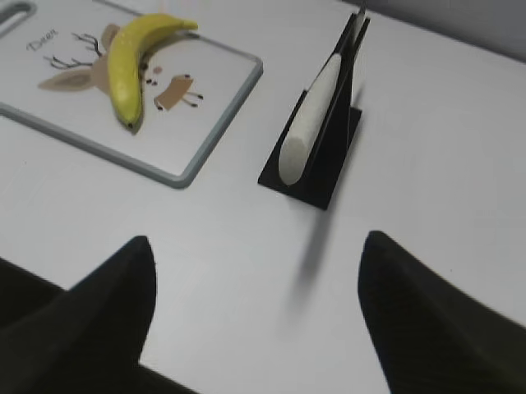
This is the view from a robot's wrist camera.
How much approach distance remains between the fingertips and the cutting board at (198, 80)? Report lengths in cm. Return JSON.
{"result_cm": 40.3}
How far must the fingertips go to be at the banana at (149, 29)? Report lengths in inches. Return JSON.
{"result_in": 17.5}
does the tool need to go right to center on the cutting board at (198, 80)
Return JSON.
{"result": false}
